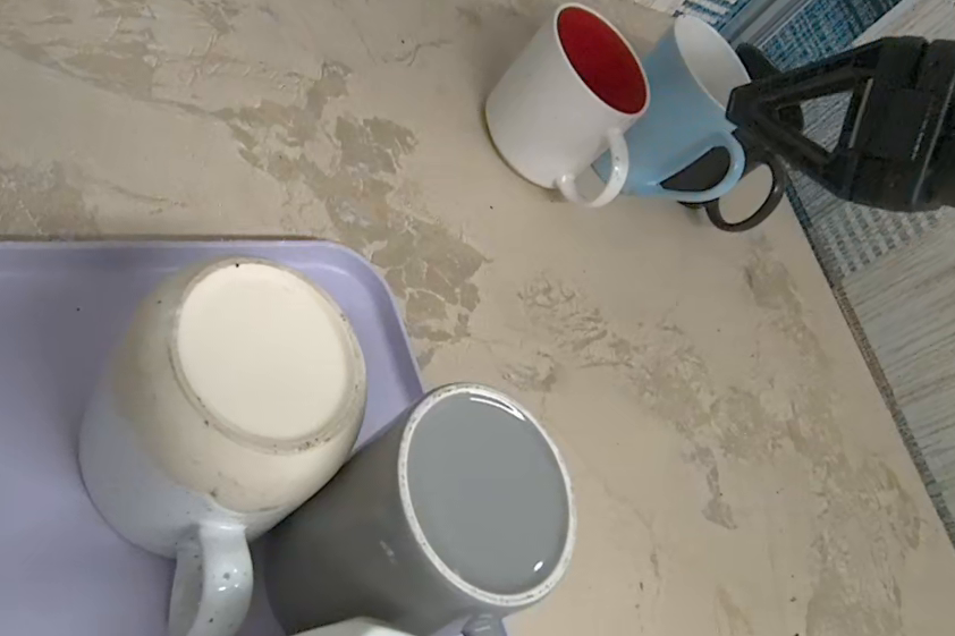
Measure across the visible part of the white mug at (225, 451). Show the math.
Physical size ≈ 7.6 cm
Opposite edges: (102, 373), (302, 500)
Size in pixels = √((302 - 102)² + (500 - 373)²) = 237 px
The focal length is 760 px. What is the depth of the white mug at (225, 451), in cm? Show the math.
Depth = focal length × physical size / size in pixels = 760 × 7.6 / 237 = 24.4 cm
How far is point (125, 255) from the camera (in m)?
0.338
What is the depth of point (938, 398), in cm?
73.2
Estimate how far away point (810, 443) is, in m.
0.619
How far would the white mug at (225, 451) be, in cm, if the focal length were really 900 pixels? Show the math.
Depth = focal length × physical size / size in pixels = 900 × 7.6 / 237 = 28.9 cm
